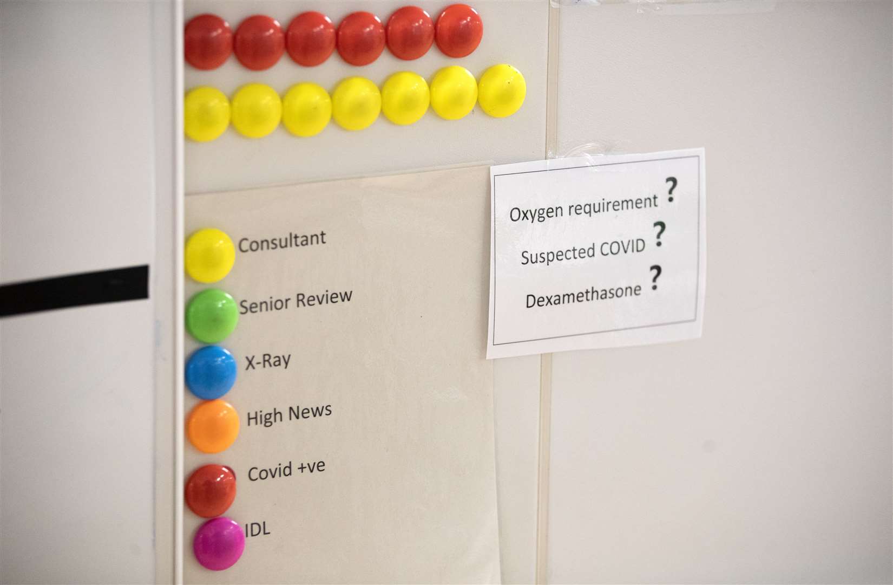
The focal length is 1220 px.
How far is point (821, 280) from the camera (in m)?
0.55
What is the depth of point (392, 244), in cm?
46.9
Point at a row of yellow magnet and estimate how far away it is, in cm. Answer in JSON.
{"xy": [352, 102], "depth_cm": 44.7}
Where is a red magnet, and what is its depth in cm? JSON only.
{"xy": [259, 42], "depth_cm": 43.2}
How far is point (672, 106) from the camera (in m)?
0.51
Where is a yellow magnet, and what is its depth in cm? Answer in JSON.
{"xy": [205, 114], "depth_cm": 43.0}
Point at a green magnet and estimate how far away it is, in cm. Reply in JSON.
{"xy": [211, 315], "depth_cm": 43.9}
